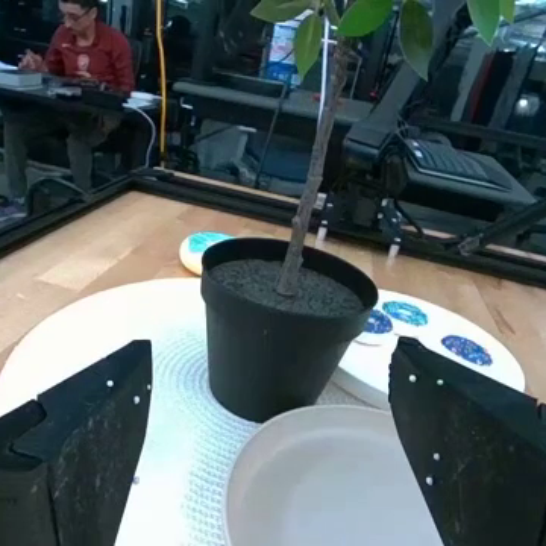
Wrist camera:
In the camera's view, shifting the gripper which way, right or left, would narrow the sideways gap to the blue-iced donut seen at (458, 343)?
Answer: right
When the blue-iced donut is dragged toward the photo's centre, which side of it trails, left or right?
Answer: right
